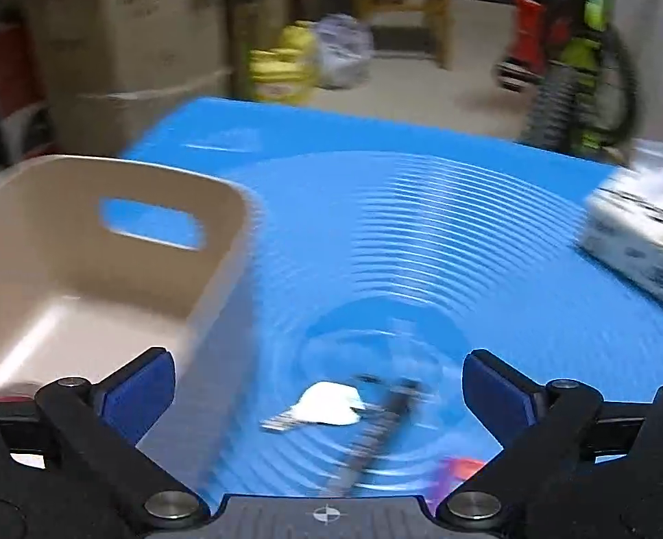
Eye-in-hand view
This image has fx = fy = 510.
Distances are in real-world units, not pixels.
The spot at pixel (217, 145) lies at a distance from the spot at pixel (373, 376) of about 13.6 in.
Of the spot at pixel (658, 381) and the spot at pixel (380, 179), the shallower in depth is the spot at pixel (658, 381).
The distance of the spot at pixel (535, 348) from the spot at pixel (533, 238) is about 5.0 in.
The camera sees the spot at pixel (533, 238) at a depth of 17.2 in.
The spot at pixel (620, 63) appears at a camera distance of 44.9 in.
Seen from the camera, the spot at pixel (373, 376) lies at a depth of 13.2 in.
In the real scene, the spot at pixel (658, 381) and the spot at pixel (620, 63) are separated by 46.0 in, point to point.
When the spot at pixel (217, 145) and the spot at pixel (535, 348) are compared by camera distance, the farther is the spot at pixel (217, 145).
